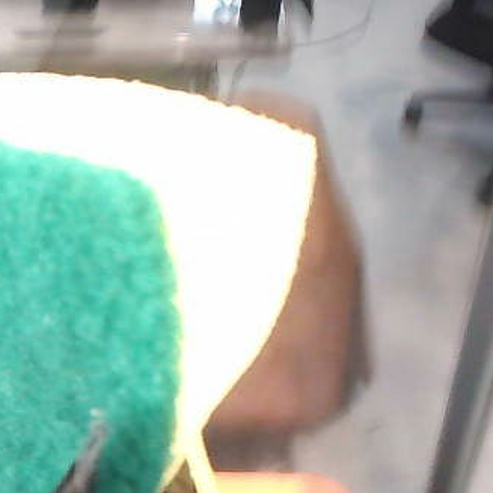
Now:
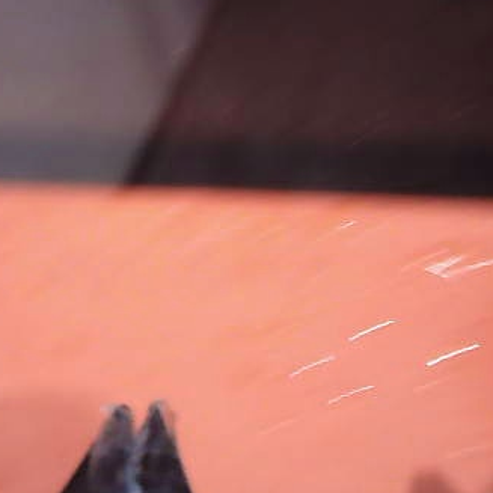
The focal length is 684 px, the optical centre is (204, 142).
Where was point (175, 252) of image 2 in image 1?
out of view
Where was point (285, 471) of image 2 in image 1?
out of view
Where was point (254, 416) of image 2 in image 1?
out of view
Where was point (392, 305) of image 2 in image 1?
out of view
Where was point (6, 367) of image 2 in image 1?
out of view
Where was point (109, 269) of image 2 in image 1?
out of view
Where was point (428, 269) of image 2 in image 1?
out of view
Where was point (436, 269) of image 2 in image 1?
out of view
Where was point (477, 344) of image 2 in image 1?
out of view
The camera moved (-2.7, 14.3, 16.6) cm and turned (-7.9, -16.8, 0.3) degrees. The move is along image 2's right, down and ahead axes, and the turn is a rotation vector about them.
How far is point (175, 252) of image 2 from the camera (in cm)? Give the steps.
Same point in image 1: out of view, so can't triangulate
Depth: about 39.3 cm
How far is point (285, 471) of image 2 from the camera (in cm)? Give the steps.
Same point in image 1: out of view, so can't triangulate
Depth: about 29.2 cm
